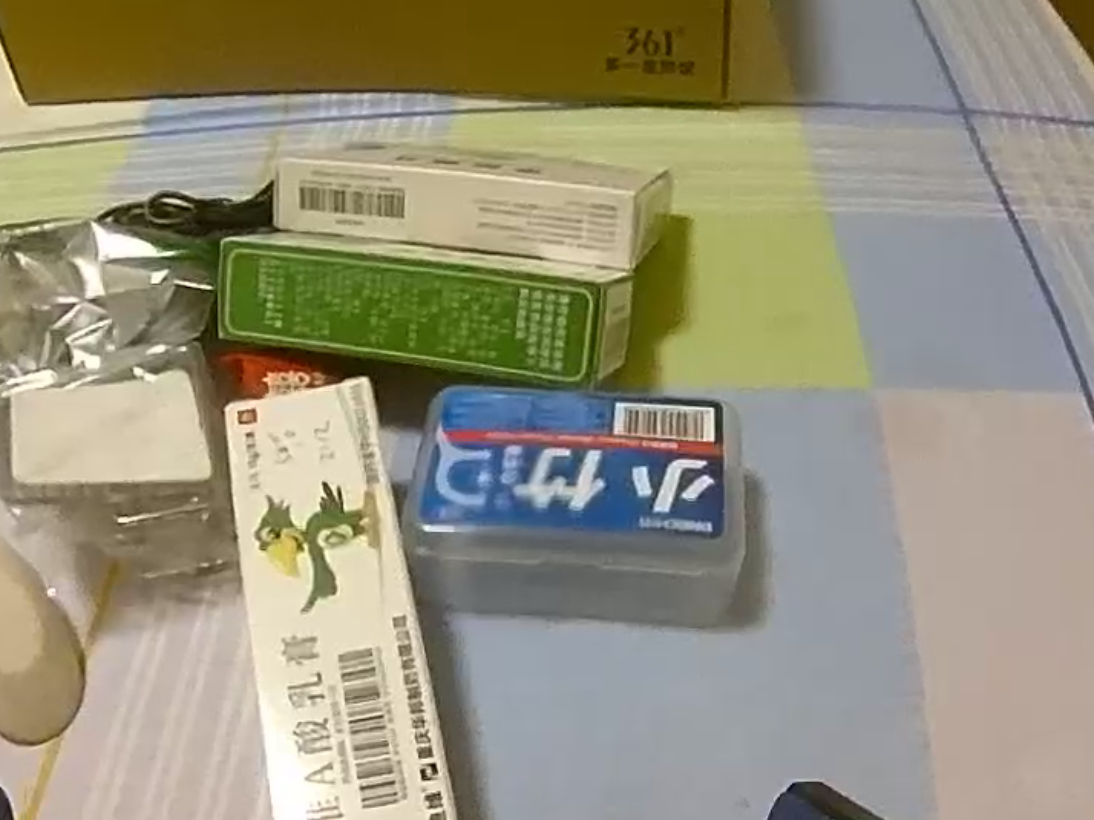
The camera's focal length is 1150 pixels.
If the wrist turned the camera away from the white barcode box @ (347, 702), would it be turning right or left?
right
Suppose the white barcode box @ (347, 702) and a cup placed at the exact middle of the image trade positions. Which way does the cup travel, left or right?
left
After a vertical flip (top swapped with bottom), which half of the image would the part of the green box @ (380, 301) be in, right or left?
left
